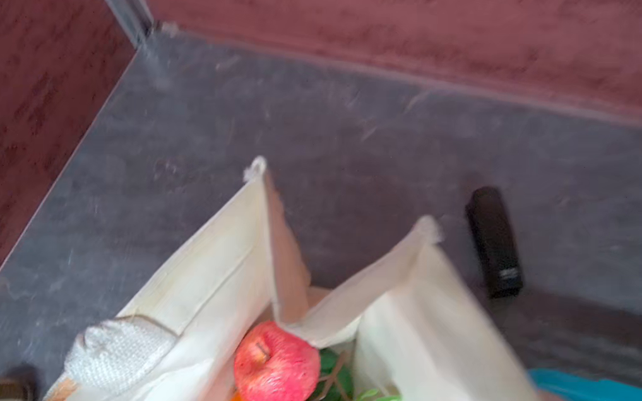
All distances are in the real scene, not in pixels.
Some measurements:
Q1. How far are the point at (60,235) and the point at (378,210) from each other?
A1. 397 mm

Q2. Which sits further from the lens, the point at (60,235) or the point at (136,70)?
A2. the point at (136,70)

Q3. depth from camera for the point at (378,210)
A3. 486 mm

